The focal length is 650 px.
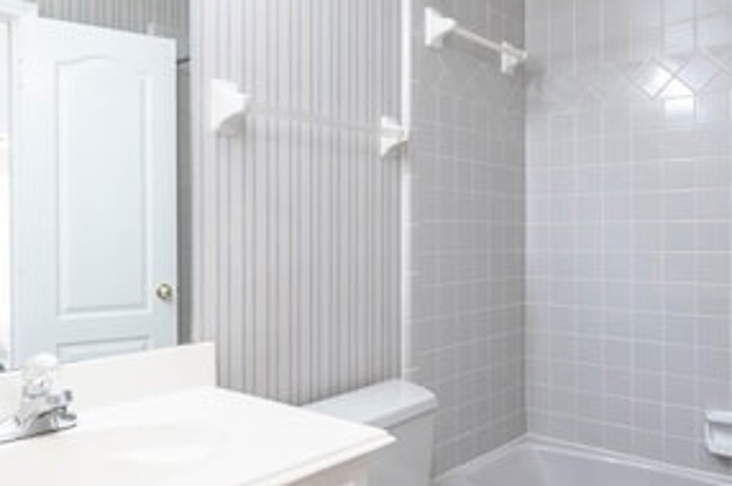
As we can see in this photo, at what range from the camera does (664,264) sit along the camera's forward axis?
7.03ft

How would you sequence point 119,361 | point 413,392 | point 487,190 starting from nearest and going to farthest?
point 119,361 < point 413,392 < point 487,190

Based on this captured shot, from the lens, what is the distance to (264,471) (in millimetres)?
884

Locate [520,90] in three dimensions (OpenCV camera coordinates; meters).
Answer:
(0.59, -0.57, 2.41)

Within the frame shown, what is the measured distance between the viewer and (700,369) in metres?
2.08

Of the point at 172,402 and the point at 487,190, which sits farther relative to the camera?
the point at 487,190

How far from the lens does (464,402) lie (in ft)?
6.95

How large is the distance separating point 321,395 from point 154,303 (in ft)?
1.70

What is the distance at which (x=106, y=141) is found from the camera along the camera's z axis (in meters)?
1.31

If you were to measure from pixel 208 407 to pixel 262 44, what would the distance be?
810mm

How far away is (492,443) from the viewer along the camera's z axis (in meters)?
2.25

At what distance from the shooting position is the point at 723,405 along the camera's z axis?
2040 mm

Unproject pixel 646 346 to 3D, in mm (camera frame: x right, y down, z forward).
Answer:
(961, 353, 2186)

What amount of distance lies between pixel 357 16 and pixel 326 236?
1.99 ft

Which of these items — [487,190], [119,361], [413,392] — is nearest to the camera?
[119,361]

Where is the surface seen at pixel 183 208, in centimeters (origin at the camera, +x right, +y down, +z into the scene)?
(-38, -7, 138)

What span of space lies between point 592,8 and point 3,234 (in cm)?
200

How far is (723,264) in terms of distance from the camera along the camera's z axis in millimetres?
2036

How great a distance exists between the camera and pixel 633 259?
7.24ft

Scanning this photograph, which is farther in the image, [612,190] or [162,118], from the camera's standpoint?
[612,190]

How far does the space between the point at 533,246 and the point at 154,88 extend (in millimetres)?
1562

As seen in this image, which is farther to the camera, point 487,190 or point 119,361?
point 487,190

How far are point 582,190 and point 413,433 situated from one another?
1.17 m
